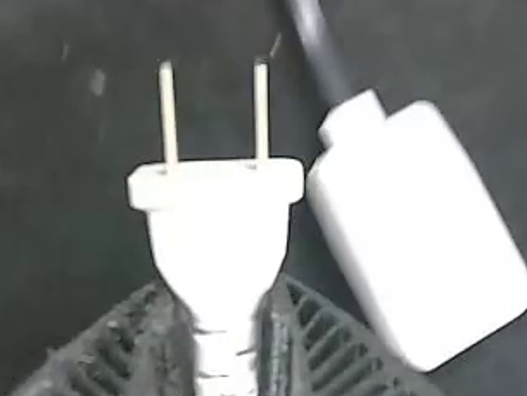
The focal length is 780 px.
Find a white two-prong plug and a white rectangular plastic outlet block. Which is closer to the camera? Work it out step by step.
White two-prong plug: pixel (216, 211), depth ≈ 11.0 cm
White rectangular plastic outlet block: pixel (417, 236), depth ≈ 16.1 cm
Depths: 11.0 < 16.1
Closer: white two-prong plug
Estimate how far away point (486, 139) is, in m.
0.187
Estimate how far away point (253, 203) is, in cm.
11.0
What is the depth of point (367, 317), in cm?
17.4
